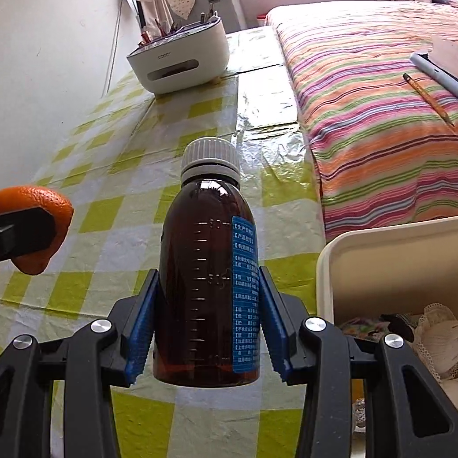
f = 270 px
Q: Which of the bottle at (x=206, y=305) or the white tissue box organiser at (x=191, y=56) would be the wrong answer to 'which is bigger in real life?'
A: the bottle
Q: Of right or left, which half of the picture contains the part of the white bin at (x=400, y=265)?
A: right
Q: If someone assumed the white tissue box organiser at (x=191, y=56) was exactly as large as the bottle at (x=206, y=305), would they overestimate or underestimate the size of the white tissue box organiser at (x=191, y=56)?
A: underestimate
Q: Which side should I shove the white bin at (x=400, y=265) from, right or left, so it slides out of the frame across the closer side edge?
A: left
